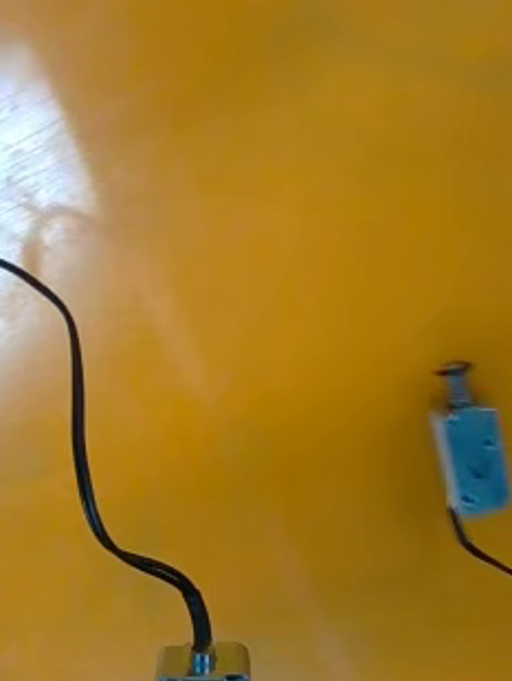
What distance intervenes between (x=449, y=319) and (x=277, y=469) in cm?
4.5

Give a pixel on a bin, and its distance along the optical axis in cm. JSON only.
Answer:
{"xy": [368, 1], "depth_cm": 15.9}

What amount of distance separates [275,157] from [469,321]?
4.9 centimetres

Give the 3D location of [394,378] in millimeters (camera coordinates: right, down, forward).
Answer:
(27, 8, 172)

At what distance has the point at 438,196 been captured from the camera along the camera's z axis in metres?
0.17

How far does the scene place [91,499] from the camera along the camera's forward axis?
17.3cm

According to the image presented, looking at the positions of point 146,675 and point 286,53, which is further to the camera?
point 146,675

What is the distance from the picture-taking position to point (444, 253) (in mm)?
168

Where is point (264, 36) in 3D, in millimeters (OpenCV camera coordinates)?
(2, -56, 159)

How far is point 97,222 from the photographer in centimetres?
16.4

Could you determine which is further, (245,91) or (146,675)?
(146,675)

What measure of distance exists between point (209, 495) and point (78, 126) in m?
0.08

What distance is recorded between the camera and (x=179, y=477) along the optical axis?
0.17 metres

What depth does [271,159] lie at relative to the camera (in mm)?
163

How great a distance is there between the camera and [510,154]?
0.17 metres

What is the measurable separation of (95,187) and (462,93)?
0.232ft

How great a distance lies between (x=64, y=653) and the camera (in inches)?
7.06
